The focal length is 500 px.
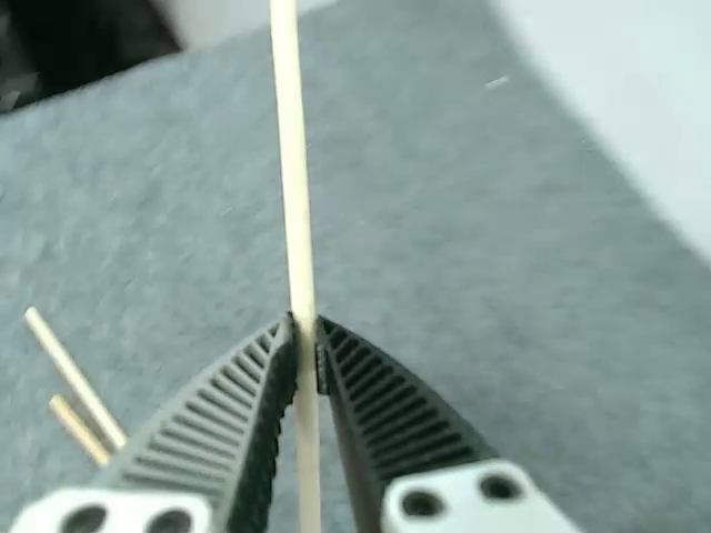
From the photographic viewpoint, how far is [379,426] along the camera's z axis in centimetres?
9.4

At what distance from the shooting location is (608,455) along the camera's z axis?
1.194ft

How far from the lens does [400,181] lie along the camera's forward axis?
40.2 cm

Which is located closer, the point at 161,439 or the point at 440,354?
the point at 161,439

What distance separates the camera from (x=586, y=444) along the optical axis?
1.190ft

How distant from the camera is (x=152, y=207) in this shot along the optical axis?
381 millimetres

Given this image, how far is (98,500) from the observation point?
0.239 feet

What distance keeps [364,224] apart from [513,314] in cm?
13.2

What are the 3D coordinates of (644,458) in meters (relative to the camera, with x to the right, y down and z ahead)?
(0.219, 0.143, 0.369)

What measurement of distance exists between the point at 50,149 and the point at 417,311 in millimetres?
303

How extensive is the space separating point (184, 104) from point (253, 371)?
35.8cm

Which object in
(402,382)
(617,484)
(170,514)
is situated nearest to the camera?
(170,514)

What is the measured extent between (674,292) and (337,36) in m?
0.35

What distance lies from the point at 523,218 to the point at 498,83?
0.12 meters

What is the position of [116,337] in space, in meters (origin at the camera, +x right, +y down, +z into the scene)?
(-0.157, 0.052, 0.350)

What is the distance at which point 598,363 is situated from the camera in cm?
38.3

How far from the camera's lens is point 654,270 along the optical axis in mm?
416

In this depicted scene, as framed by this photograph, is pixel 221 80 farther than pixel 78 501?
Yes

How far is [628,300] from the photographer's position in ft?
1.33

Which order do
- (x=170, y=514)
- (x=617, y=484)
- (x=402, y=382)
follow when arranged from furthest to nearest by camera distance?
(x=617, y=484) → (x=402, y=382) → (x=170, y=514)

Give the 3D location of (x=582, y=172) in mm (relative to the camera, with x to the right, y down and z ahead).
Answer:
(202, -76, 431)

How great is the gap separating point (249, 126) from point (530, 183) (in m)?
0.24

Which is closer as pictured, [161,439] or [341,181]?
[161,439]
